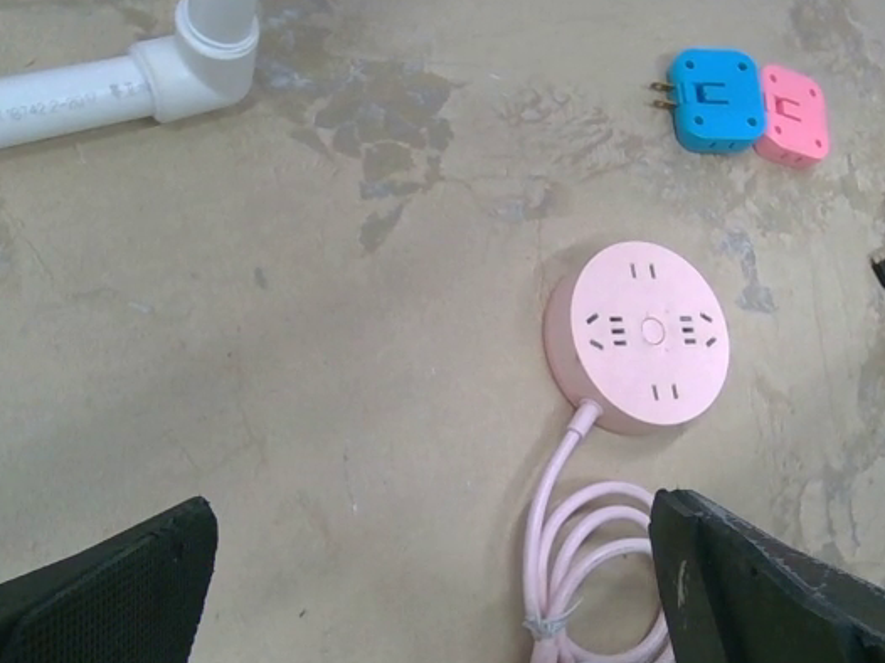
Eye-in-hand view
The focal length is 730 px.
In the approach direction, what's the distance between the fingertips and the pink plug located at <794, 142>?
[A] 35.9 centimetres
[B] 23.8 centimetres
A
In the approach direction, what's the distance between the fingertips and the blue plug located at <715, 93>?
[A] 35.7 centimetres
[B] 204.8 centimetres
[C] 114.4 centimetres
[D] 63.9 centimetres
A
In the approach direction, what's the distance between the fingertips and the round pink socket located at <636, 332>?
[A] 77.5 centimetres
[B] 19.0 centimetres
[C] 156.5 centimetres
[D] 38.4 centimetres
B
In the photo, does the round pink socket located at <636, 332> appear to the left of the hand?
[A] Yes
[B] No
B
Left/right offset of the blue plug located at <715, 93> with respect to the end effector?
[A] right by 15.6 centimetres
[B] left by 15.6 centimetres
A
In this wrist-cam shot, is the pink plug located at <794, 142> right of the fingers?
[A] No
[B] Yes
B
